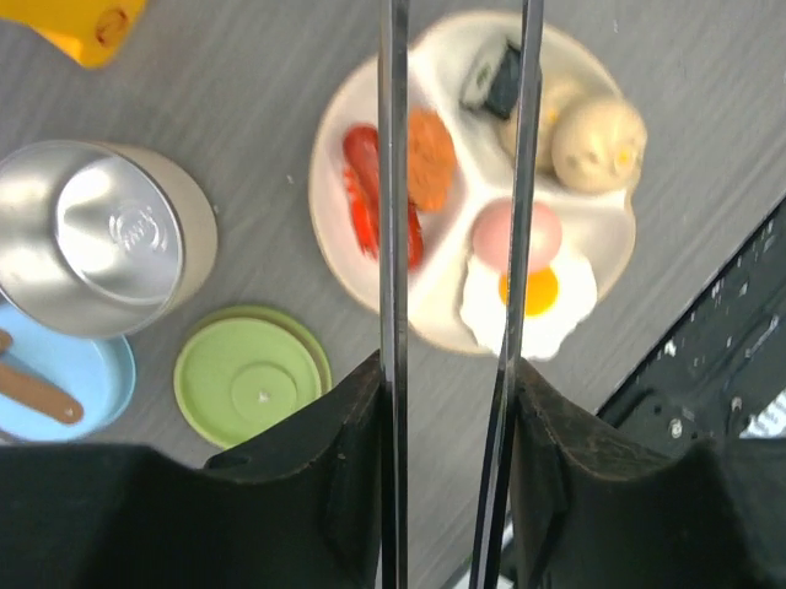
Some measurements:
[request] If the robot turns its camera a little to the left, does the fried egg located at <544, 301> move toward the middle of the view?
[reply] No.
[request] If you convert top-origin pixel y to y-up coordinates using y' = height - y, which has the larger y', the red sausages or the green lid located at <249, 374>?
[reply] The red sausages.
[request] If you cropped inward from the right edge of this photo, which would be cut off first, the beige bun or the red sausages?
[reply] The beige bun.
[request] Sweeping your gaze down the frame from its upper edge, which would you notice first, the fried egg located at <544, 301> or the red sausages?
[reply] The red sausages.
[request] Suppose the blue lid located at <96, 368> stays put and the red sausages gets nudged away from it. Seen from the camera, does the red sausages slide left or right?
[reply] Right.
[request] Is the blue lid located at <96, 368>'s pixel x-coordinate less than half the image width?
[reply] Yes.
